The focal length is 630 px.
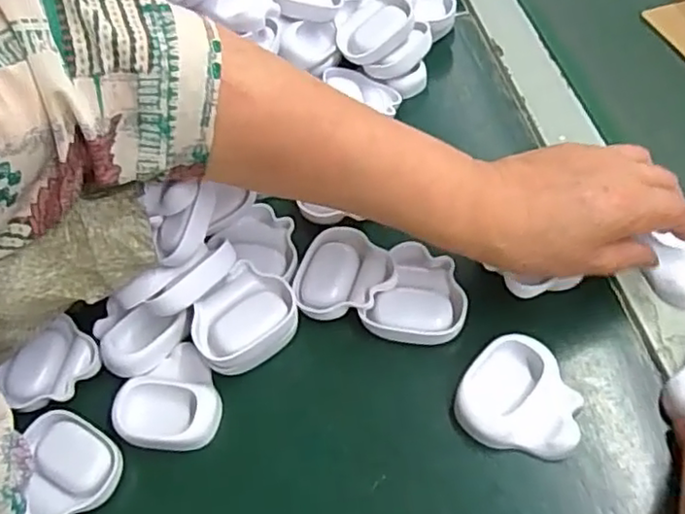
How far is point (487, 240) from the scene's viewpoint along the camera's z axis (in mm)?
331

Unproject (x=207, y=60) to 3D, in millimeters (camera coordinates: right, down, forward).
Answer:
(-66, -96, 296)

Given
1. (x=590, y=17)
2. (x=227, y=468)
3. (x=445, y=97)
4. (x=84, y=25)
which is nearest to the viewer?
(x=84, y=25)

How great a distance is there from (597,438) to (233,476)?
0.637ft

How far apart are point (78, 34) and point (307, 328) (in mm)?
218

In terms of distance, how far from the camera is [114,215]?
34.5cm

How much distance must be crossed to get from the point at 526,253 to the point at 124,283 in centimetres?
22.5

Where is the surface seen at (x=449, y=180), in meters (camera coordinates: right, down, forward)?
(0.054, -0.041, 0.328)

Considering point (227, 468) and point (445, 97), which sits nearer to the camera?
point (227, 468)

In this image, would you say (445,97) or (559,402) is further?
(445,97)

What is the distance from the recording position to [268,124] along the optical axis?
308mm

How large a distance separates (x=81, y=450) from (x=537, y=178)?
0.293 meters

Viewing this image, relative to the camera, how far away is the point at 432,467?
1.157 feet

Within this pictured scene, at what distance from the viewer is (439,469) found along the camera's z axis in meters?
0.352

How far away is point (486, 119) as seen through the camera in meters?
0.495

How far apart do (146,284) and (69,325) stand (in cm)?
7.2

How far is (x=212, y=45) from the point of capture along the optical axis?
0.982 ft

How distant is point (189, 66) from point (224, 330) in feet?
0.514

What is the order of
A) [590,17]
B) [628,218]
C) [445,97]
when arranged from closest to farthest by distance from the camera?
[628,218] < [445,97] < [590,17]

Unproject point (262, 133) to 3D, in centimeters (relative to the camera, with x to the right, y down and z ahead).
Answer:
(-4.1, -6.3, 31.2)

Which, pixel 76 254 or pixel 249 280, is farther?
pixel 249 280

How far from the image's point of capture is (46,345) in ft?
1.301

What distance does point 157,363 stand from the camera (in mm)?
391
